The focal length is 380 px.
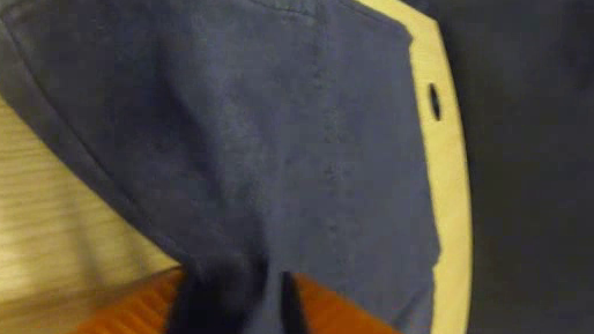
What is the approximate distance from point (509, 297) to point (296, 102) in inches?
27.25

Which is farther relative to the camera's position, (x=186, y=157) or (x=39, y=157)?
(x=186, y=157)

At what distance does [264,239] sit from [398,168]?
20.7 centimetres

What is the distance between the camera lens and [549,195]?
55.5 cm

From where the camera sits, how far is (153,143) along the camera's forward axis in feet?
0.475

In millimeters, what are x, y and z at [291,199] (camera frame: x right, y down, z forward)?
(-3, 22, 217)

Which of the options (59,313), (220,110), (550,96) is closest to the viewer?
(59,313)

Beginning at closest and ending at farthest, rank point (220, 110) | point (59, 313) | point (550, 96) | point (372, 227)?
point (59, 313)
point (220, 110)
point (372, 227)
point (550, 96)

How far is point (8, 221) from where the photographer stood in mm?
104

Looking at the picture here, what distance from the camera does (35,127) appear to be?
0.114 metres

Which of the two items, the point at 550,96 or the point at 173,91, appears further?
the point at 550,96

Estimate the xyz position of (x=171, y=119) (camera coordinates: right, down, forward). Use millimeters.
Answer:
(-53, -22, 149)

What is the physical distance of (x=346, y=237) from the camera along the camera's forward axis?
0.272 metres

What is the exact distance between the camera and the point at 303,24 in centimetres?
24.4

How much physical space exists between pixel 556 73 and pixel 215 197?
0.628m

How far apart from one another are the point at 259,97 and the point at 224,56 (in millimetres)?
34

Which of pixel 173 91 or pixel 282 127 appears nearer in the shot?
pixel 173 91

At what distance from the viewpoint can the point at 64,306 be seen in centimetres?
11.8

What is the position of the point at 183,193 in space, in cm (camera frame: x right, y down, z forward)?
(-4.9, 1.4, 15.5)

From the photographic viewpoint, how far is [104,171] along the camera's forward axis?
0.132 meters

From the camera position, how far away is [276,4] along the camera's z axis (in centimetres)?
22.0

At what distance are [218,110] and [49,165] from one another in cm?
8.3

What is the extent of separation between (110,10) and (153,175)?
0.081 meters
